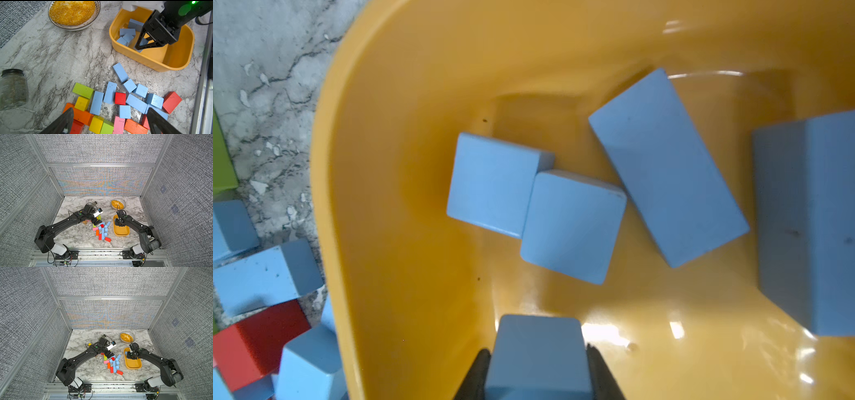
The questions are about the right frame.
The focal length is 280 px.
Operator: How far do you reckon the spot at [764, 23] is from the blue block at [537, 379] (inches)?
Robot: 4.4
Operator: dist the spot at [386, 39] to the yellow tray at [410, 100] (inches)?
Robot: 0.7
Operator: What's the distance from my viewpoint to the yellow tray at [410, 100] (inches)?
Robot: 3.2
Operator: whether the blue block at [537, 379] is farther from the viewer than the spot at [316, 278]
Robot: no
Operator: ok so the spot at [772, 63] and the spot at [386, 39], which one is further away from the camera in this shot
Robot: spot at [772, 63]
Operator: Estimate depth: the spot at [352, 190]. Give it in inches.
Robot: 3.0
